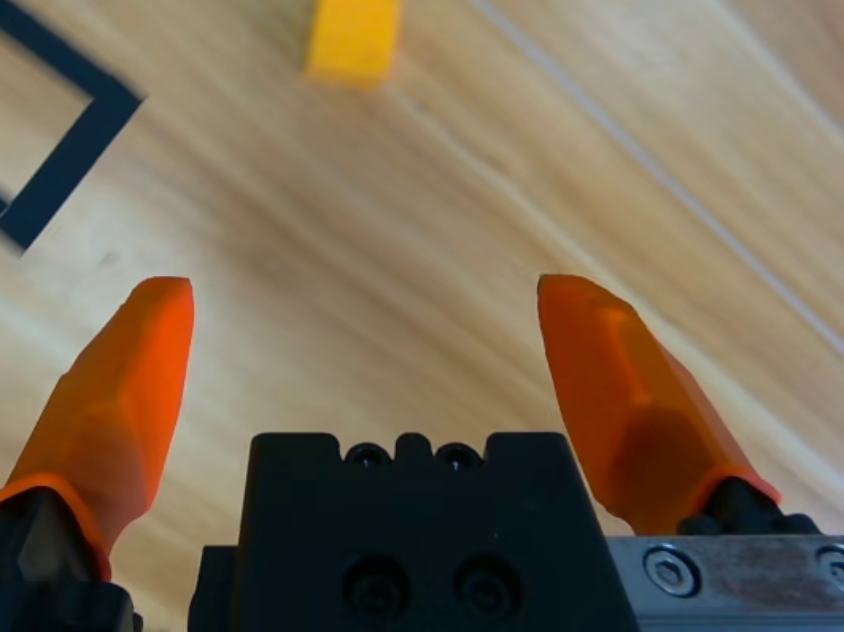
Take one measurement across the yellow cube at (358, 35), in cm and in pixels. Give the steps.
True size ≈ 4.2 cm
Edge pixels: (310, 27), (398, 42)
Apparent size = √((398 - 310)² + (42 - 27)²) = 89 px
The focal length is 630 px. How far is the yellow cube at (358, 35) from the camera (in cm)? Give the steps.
Distance = focal length · true size / apparent size = 630 · 4.2 / 89 = 29.7 cm
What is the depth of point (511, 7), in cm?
34.4
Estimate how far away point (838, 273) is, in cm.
40.7
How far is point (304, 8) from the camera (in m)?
0.325
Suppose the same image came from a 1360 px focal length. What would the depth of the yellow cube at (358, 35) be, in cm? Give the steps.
Distance = focal length · true size / apparent size = 1360 · 4.2 / 89 = 64.2 cm
